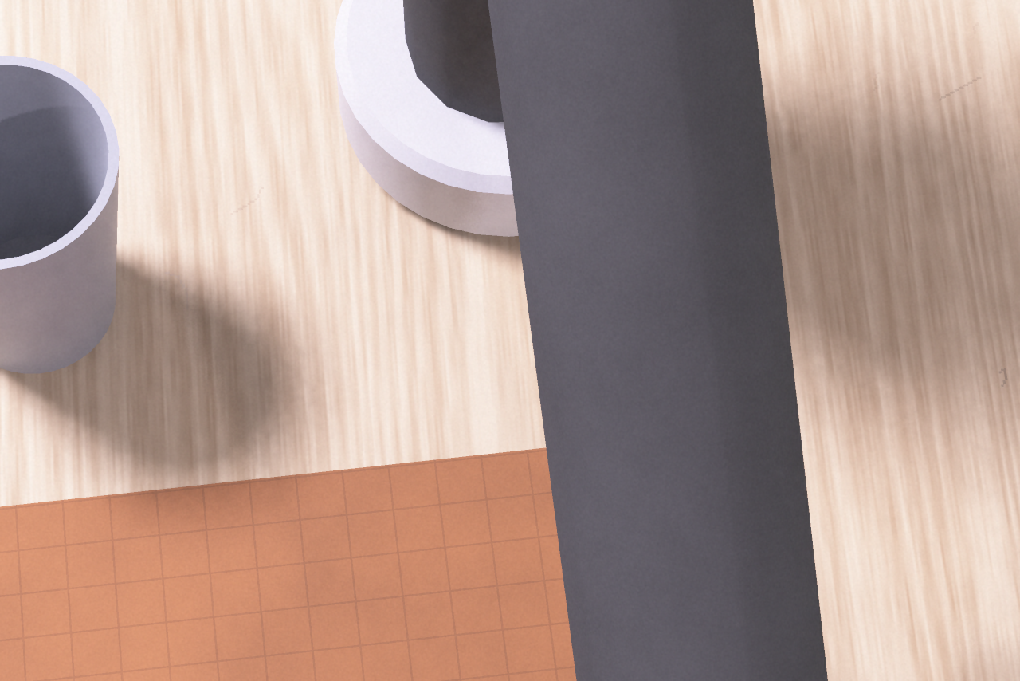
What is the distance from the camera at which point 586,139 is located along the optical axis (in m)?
0.78

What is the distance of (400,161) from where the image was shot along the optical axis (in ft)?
3.33

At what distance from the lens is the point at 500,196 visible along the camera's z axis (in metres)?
1.01

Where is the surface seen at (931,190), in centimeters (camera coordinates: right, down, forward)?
(13.2, -4.7, 104.7)

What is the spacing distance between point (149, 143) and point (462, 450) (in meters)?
0.15

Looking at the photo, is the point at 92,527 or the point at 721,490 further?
the point at 92,527

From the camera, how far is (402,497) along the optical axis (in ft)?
3.28

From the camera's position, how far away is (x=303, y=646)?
97.9cm

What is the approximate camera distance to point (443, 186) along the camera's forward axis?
1015 millimetres

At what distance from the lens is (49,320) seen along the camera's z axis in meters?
0.98

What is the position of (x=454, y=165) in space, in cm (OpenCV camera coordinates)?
(-1.7, -5.3, 101.1)

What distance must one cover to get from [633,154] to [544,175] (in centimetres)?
2.4

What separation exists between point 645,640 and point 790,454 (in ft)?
0.19

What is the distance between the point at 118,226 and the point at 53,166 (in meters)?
0.04

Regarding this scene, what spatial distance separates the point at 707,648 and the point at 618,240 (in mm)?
103

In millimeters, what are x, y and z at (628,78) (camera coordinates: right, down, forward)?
(27, -60, 772)

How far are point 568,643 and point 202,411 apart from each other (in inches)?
5.26

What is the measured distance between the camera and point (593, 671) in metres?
0.82

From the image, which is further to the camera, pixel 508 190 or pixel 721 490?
pixel 508 190

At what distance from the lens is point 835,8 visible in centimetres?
107.7
